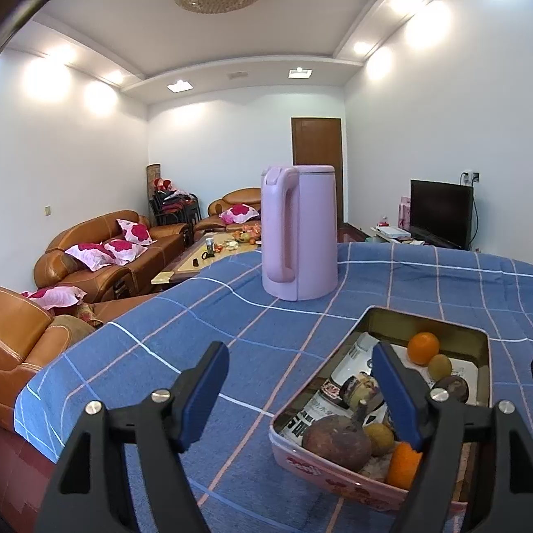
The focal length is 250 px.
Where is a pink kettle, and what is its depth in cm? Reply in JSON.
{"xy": [300, 232], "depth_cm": 36.8}
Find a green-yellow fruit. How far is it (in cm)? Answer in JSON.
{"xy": [440, 366], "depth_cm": 21.4}
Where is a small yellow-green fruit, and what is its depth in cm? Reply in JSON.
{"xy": [379, 438], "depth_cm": 15.2}
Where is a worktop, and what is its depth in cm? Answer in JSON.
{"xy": [233, 328], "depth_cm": 33.0}
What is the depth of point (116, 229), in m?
2.31
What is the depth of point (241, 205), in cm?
340.8
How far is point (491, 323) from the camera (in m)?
0.30
